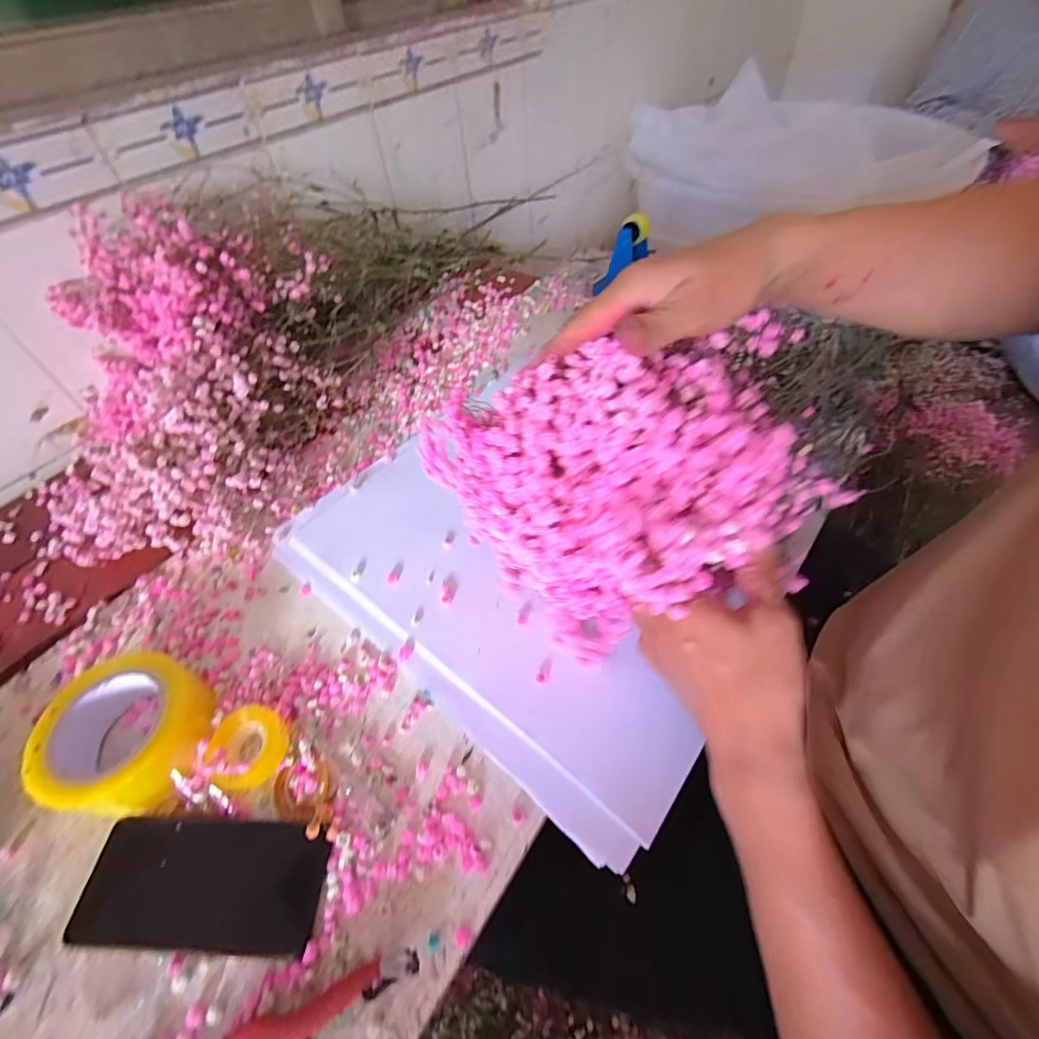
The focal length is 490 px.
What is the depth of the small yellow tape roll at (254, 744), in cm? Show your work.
Opposite edges: (249, 705), (249, 793)
Physical size ≈ 7.0 cm
Size in the image = 793 - 705 = 88 px
Depth = focal length × physical size / size in the image = 490 × 7.0 / 88 = 39.0 cm
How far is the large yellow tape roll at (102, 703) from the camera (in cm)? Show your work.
Opposite edges: (29, 734), (209, 734)
Physical size ≈ 14.5 cm
Size in the image = 209 - 29 = 180 px
Depth = focal length × physical size / size in the image = 490 × 14.5 / 180 = 39.5 cm
